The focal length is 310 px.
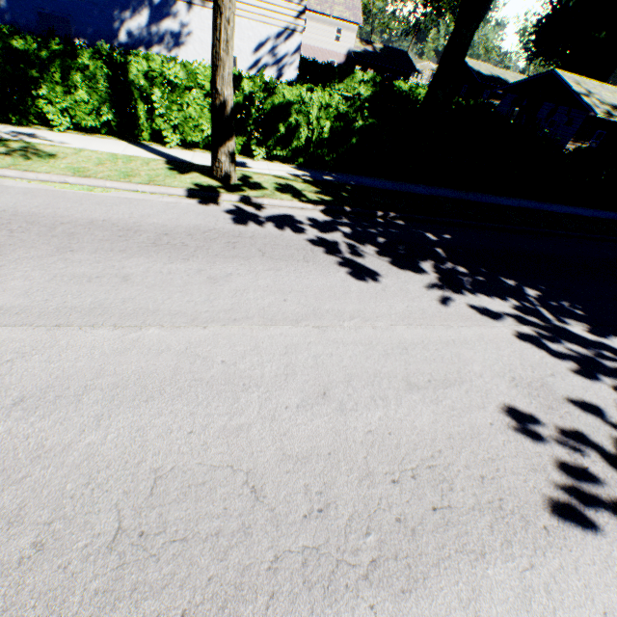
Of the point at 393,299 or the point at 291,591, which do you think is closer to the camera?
the point at 291,591

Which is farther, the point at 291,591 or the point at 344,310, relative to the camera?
the point at 344,310

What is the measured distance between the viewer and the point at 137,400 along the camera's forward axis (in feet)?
10.8

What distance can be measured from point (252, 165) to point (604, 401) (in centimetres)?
992

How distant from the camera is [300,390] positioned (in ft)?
12.4

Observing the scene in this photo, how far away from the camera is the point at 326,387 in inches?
154

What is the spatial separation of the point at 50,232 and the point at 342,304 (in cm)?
510

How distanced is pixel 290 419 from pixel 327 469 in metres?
0.64

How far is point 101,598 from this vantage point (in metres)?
2.17

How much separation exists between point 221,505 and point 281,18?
13810 mm

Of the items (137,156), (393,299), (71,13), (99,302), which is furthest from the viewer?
(71,13)

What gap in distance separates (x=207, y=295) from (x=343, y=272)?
8.69 feet

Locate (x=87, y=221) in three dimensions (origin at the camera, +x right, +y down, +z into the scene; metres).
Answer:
(-4.10, -1.62, 5.71)

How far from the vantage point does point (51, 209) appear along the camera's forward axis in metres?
5.78

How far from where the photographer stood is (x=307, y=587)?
243 centimetres

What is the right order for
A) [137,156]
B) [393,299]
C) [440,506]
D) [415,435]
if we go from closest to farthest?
[440,506]
[415,435]
[393,299]
[137,156]

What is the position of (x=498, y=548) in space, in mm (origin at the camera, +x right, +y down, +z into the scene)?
(1792, 2255, 2904)

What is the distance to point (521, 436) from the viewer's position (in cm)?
392

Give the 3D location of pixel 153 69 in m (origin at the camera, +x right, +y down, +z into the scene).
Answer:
(-4.14, -6.38, 8.25)

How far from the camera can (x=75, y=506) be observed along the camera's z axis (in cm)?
253

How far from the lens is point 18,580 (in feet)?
7.09

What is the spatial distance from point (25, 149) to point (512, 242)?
13.0 metres
